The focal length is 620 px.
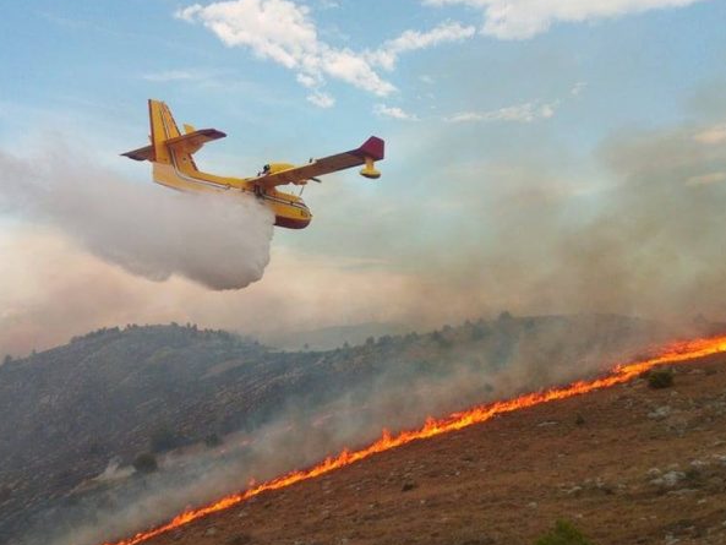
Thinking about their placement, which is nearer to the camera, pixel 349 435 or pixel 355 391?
pixel 349 435

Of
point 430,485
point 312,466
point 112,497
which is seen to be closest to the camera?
point 430,485

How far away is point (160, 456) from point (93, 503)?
42.5 feet

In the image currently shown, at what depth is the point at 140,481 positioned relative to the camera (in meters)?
64.0

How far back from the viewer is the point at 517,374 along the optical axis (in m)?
58.2

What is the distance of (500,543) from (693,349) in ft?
127

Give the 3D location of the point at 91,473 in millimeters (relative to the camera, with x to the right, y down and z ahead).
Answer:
(-33648, 24814, 76234)

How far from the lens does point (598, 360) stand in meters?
54.8

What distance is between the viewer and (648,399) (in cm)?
3632

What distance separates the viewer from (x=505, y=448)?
34.3 m

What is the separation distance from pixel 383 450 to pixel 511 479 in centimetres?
1542

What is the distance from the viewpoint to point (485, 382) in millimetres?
58544

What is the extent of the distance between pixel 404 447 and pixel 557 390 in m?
13.4

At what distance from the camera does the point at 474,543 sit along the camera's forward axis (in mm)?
20470

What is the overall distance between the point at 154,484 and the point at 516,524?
49251mm

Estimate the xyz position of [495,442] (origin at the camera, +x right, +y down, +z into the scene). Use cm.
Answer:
(752, 971, 3594)

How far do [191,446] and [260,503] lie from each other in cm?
4206

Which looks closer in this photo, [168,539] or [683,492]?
[683,492]

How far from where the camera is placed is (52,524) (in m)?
59.3

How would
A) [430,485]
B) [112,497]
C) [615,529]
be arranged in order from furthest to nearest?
[112,497] → [430,485] → [615,529]

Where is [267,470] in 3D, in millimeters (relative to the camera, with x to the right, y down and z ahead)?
(-7906, 16331, 51289)

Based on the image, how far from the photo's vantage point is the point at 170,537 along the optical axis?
35291 millimetres

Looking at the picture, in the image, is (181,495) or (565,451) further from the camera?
(181,495)
